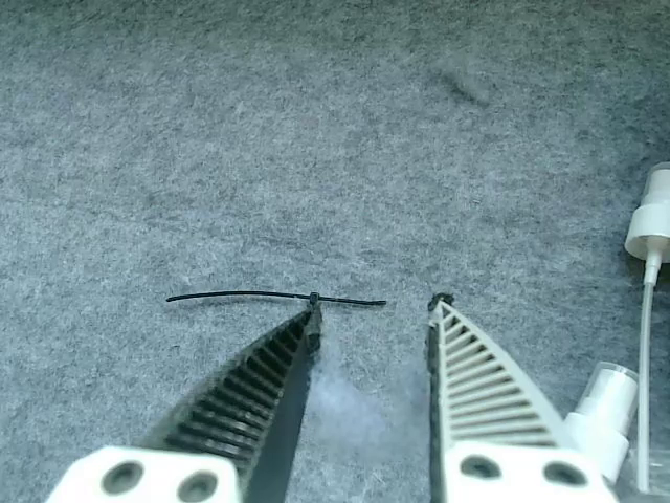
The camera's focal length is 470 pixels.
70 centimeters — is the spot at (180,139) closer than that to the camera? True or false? true
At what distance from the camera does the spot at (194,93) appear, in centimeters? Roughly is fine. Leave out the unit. 29
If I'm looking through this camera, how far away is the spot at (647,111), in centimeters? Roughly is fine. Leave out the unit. 23
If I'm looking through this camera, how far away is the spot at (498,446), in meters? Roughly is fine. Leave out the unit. 0.07
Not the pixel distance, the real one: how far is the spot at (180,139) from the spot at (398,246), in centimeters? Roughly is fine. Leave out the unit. 15
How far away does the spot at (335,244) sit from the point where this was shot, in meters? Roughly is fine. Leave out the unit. 0.24
